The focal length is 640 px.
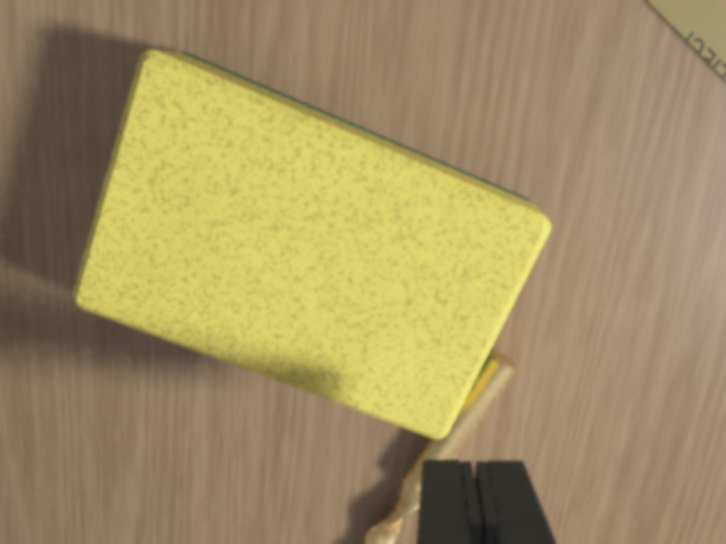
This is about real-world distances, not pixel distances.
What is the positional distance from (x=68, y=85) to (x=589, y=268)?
0.145m

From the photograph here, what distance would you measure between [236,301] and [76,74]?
7.2 centimetres

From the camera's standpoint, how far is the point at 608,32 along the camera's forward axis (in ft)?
0.511

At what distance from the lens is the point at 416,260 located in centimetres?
15.1

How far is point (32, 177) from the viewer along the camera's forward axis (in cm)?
17.6

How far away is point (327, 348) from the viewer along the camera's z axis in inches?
6.27

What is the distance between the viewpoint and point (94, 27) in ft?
0.537

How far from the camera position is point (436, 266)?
15.1cm

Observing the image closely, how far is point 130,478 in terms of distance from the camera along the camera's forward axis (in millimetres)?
204

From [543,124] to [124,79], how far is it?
0.353 ft

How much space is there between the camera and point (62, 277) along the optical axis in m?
0.185

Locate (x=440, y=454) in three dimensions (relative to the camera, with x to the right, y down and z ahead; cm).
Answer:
(2.3, 5.3, 18.4)

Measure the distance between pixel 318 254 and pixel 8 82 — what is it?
0.092 meters

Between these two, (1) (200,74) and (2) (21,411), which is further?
(2) (21,411)

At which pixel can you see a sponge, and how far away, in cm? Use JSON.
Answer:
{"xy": [303, 245], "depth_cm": 15.1}

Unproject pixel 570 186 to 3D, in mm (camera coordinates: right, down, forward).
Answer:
(56, -23, 168)

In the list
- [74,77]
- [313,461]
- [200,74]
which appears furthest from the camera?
[313,461]

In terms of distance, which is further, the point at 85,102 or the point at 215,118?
the point at 85,102
